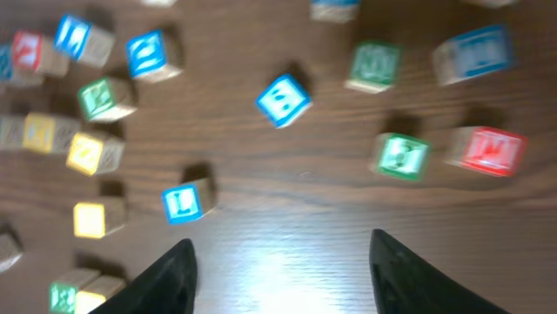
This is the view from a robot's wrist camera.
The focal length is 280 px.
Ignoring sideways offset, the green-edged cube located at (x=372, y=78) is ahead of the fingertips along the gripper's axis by 14.1 cm.
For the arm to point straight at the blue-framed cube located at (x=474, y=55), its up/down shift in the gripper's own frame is 5.4 cm up.
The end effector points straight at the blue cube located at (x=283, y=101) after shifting 0.5 cm to the right and 1.8 cm up.
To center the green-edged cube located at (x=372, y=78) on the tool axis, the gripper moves 7.0 cm to the right and 3.6 cm up.
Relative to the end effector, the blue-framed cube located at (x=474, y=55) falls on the right.
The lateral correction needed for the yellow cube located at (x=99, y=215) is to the left.
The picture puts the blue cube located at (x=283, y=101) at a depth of 22.0 cm.
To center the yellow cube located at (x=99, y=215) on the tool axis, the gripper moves 16.3 cm to the left and 8.5 cm down.
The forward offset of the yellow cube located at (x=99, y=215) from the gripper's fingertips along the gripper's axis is 13.9 cm.
